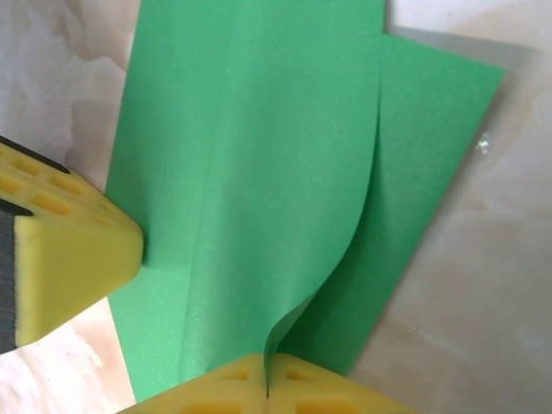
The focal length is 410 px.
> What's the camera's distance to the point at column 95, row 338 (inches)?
5.9 inches
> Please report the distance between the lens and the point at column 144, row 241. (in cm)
12.5 centimeters
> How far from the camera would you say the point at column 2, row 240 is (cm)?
8.5 centimeters
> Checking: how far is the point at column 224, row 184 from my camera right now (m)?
0.102 meters
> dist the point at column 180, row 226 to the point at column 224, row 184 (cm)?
2.3 centimeters
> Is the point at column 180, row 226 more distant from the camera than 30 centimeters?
No
